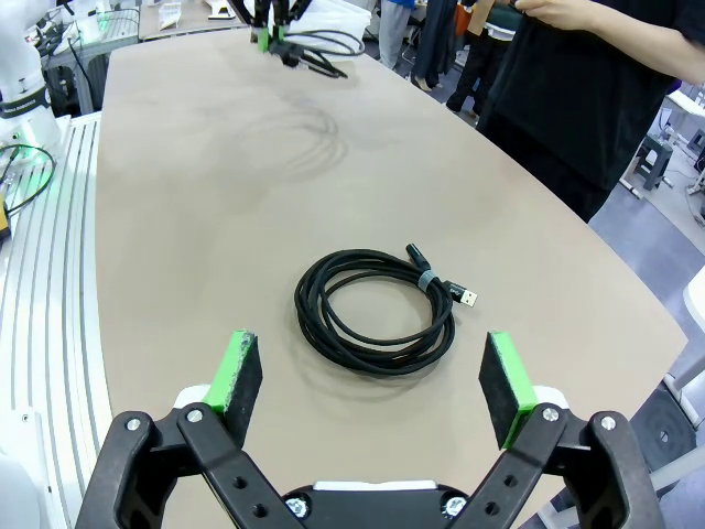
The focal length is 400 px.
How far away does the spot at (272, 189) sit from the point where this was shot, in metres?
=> About 0.45 m
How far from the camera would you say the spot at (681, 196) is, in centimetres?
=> About 276 cm
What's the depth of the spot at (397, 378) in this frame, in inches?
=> About 12 in
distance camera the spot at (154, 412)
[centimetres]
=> About 26 cm
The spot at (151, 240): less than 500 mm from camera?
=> Yes
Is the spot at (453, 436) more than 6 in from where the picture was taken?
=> Yes
